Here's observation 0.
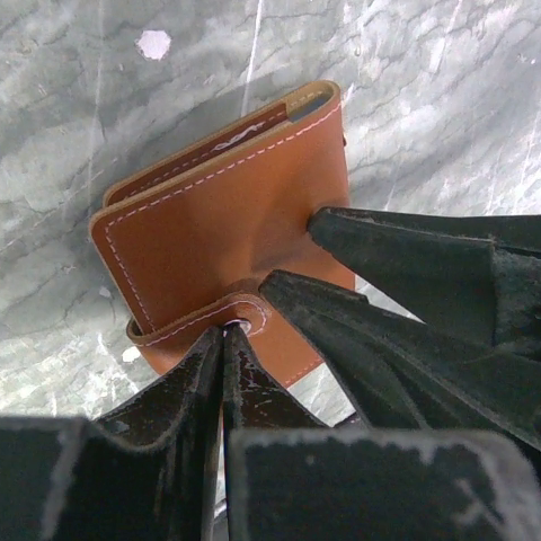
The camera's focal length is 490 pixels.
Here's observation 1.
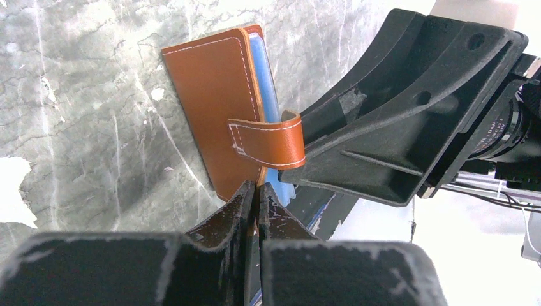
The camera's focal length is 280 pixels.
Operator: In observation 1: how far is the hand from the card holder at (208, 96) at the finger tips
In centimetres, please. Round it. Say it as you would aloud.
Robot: six centimetres
